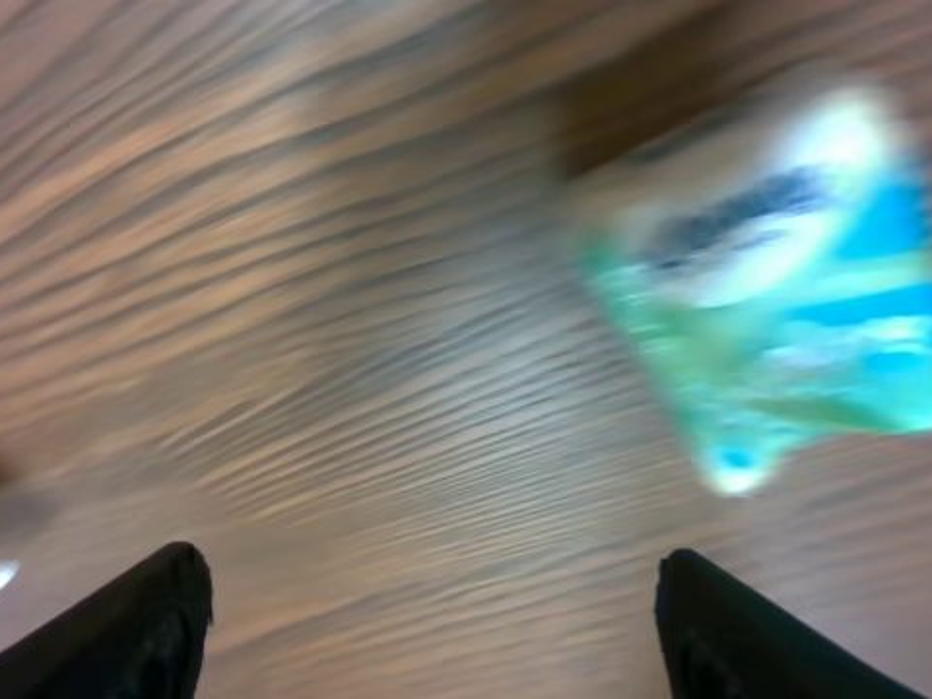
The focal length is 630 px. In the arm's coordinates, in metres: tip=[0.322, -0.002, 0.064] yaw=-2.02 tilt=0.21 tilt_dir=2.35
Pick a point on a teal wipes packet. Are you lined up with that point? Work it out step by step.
Teal wipes packet: pixel (764, 265)
Spot straight below the gripper: (459, 322)
Offset right in the picture ≈ 0.051 m
Offset up in the picture ≈ 0.034 m
Picture right, in the arm's axes = (cos(yaw), sin(yaw)) = (cos(-2.02), sin(-2.02)) = (-0.434, -0.901)
Picture up, in the arm's axes = (-sin(yaw), cos(yaw)) = (0.901, -0.434)
Move = offset right × picture right + offset up × picture up = 0.051 × (-0.434, -0.901) + 0.034 × (0.901, -0.434) = (0.009, -0.061) m
Goal = tip + move = (0.322, -0.002) + (0.009, -0.061) = (0.331, -0.063) m
Length of the move = √(0.009² + (-0.061)²) = 0.062 m
Lined up (within 0.02 m)? 0.062 ≥ 0.02, so no
